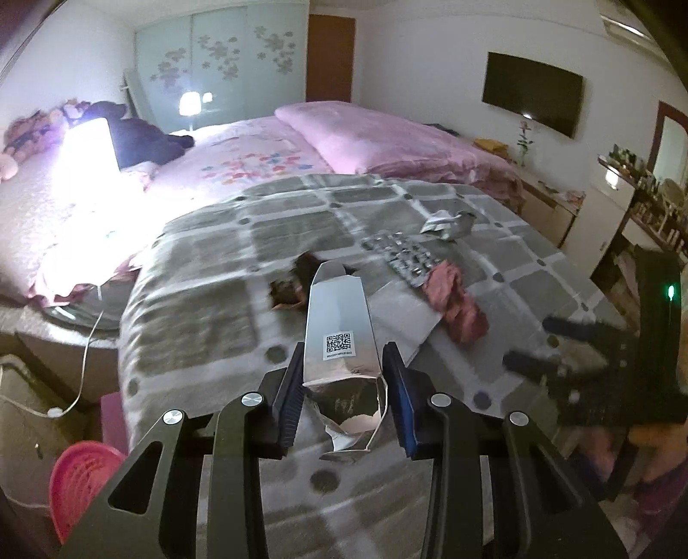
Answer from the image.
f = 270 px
I want the one farther from the camera, the torn white carton @ (340, 331) or the bed @ (194, 310).
Answer: the bed
Estimate the camera's range to the surface at (315, 366).
Answer: 11.1 centimeters
How far into the scene is the surface at (266, 387), counting from the camera?
Answer: 8.7 centimeters
In this picture, how far from the camera is the surface at (195, 407)?
Answer: 15.0 centimeters
